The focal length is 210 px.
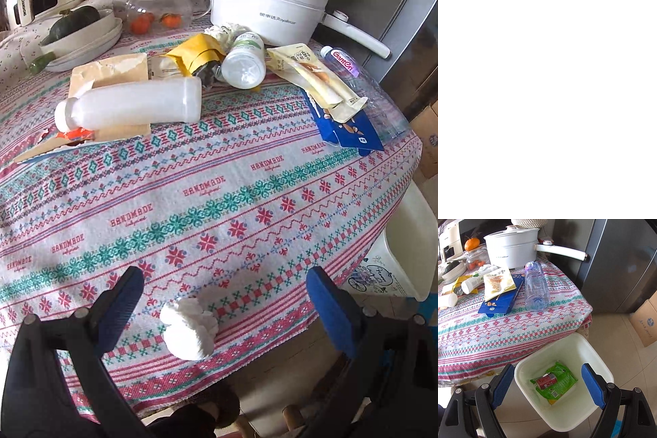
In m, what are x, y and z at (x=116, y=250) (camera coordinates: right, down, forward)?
(-0.086, 0.026, 0.156)

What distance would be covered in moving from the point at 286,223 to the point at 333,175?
0.093 metres

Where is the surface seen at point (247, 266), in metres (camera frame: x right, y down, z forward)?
(0.024, 0.039, 0.167)

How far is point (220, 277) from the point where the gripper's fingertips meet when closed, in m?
0.034

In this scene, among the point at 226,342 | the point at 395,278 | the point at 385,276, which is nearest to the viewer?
the point at 226,342

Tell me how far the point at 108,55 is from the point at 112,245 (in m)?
0.326

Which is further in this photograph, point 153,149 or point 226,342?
point 153,149

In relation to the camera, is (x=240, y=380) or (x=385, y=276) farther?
(x=240, y=380)

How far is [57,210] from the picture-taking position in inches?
6.17

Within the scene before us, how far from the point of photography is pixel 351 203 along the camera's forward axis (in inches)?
7.87

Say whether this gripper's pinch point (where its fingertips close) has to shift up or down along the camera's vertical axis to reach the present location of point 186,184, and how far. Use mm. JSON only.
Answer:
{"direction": "up", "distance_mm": 61}

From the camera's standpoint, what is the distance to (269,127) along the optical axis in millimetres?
217

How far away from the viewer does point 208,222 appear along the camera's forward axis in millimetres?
174

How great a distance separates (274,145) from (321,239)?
111 mm

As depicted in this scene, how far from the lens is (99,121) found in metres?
0.167

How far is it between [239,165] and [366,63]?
54.0cm

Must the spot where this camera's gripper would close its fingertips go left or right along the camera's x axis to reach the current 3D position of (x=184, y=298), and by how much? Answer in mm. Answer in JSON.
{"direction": "left", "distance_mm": 31}

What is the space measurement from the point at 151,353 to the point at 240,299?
86mm

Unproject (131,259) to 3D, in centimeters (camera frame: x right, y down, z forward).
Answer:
(-7.1, 3.3, 15.6)

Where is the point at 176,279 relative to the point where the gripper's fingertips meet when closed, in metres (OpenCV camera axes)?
(-0.036, 0.017, 0.025)

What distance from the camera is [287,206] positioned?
18.8 centimetres

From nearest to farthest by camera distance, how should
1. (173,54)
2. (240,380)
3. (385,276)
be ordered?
(173,54)
(385,276)
(240,380)

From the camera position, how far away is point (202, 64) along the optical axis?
0.537 feet

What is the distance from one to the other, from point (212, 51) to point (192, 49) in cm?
2.1

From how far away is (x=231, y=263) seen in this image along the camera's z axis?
6.54 inches

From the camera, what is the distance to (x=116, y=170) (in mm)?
177

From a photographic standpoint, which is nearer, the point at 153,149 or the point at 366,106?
the point at 153,149
